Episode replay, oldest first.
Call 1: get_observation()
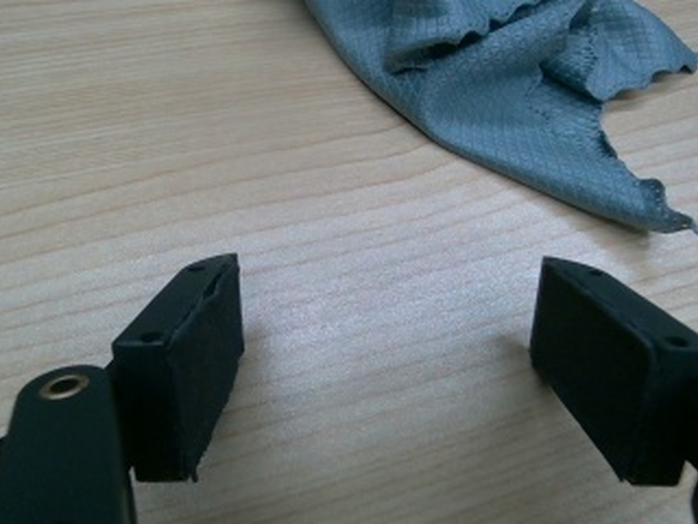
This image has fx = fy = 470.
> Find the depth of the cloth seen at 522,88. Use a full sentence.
The z-distance from the camera to the cloth seen at 522,88 is 14.3 cm.
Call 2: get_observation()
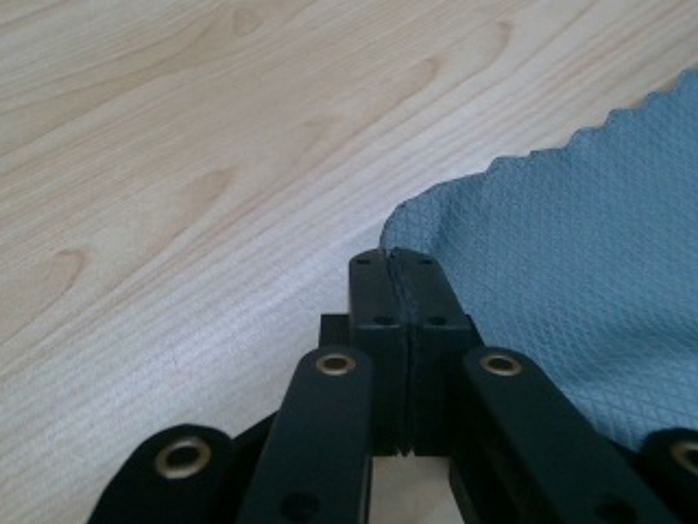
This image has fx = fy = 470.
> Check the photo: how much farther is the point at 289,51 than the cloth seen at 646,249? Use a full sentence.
In this image, the point at 289,51 is behind the cloth seen at 646,249 by roughly 5.5 cm.
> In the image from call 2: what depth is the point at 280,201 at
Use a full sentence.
From where the picture was taken, the point at 280,201 is about 14.5 cm away.
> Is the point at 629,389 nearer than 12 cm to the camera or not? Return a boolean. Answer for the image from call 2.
True
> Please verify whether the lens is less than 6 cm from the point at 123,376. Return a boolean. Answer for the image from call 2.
False
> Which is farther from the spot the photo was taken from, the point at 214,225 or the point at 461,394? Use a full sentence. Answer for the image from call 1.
Comparing how far the point at 214,225 and the point at 461,394 are from the camera, the farther is the point at 214,225.
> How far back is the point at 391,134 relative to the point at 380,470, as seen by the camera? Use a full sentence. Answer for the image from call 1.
The depth offset of the point at 391,134 relative to the point at 380,470 is 4.5 cm.
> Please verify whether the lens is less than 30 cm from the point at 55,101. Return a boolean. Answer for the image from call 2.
True
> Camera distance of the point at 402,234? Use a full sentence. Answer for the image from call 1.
The point at 402,234 lies at roughly 12.1 cm from the camera.
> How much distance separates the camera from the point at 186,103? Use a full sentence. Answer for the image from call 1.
The z-distance from the camera to the point at 186,103 is 14.4 cm.
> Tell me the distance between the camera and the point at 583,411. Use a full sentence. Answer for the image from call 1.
By my estimate, the point at 583,411 is 7.7 cm from the camera.
